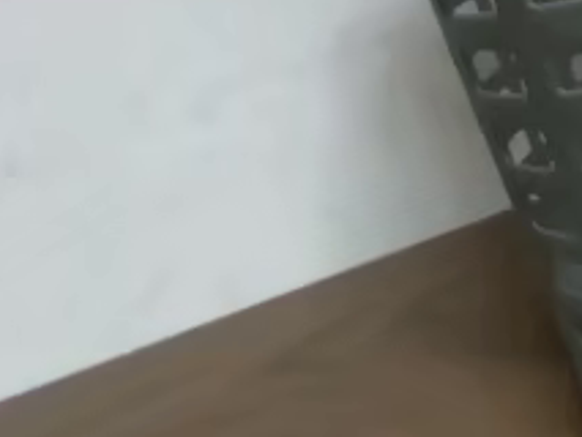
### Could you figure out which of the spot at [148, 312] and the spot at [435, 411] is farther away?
The spot at [148, 312].

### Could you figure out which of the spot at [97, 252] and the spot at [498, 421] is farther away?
The spot at [97, 252].

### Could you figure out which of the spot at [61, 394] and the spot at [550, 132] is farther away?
The spot at [61, 394].

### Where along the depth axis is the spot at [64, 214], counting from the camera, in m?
Roughly 0.623 m.

